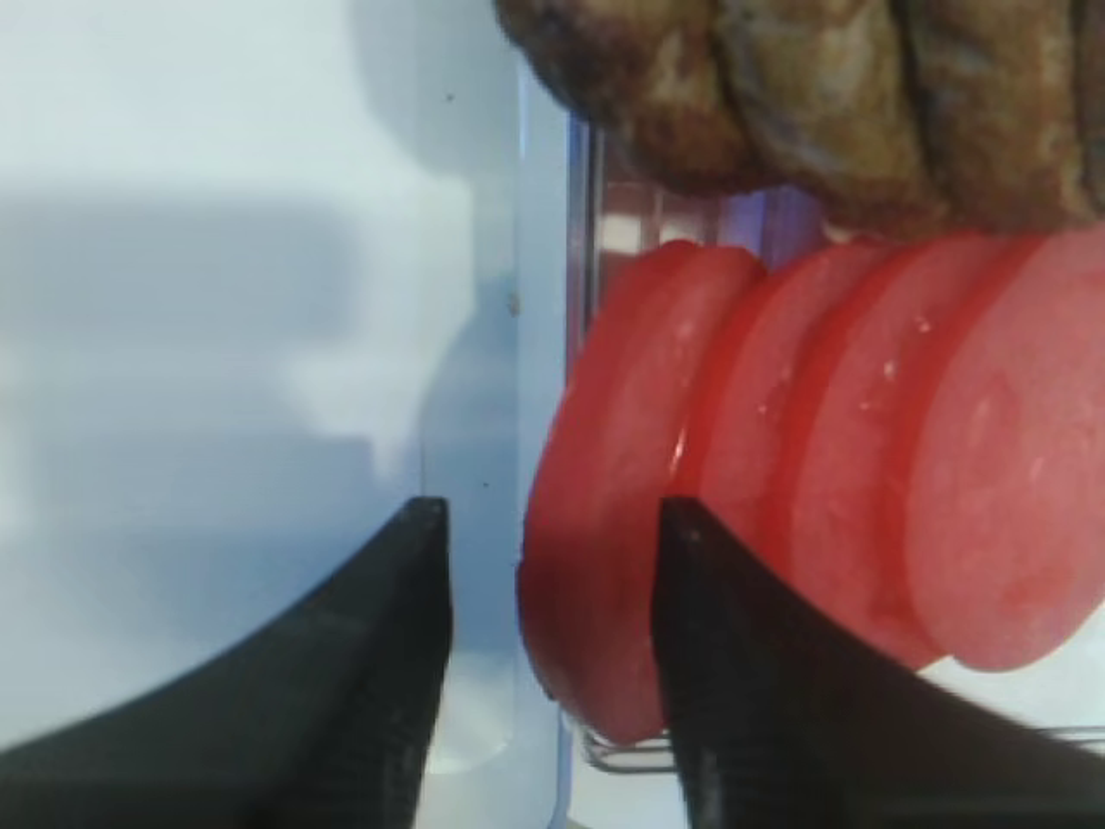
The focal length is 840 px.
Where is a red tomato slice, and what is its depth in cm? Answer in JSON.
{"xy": [593, 518], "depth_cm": 11.0}
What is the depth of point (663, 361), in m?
0.115
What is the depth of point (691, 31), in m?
0.093
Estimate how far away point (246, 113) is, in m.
0.148
